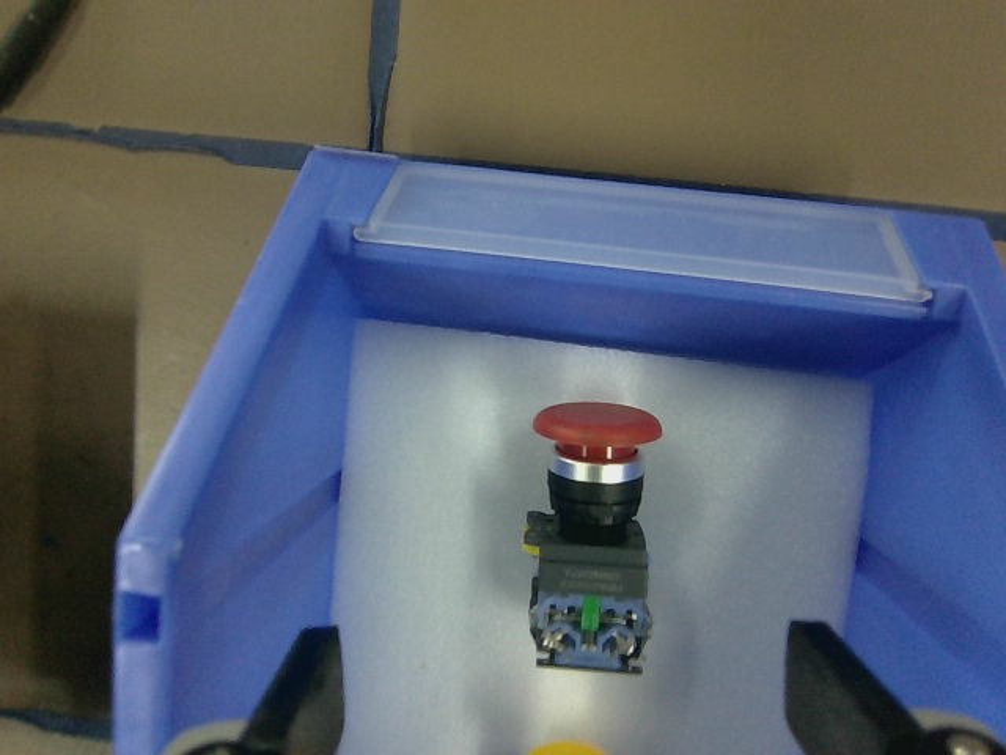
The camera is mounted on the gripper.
In real life, the red-capped button is about four centimetres long.
